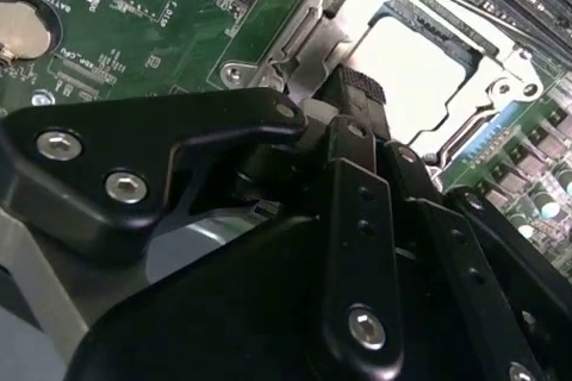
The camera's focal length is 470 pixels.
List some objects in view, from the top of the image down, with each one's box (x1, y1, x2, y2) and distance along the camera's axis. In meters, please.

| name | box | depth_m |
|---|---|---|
| cylindrical capacitor | [533, 189, 561, 219] | 0.197 |
| cylindrical capacitor | [509, 213, 535, 239] | 0.205 |

